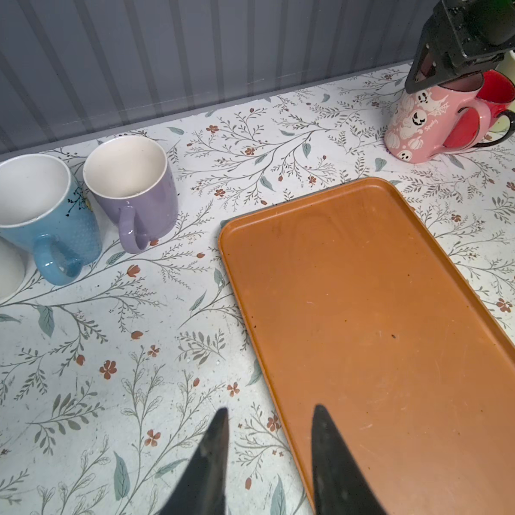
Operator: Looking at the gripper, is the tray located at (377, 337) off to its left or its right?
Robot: Right, I think.
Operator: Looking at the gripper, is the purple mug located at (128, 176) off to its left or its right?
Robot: Left, I think.
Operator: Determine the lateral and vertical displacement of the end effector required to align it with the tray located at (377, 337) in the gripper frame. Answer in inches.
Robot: Shift 4.9 in right and 5.2 in down.
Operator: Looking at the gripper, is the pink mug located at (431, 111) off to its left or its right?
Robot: Right, I think.
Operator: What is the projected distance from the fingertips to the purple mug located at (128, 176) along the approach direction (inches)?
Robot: 11.8 in ahead.
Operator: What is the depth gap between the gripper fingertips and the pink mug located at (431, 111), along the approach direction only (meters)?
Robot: About 0.366 m.
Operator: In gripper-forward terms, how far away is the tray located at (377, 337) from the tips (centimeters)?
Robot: About 19.1 cm.
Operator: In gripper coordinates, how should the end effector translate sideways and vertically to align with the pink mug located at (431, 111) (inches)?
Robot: Move 8.8 in right and 3.1 in up.
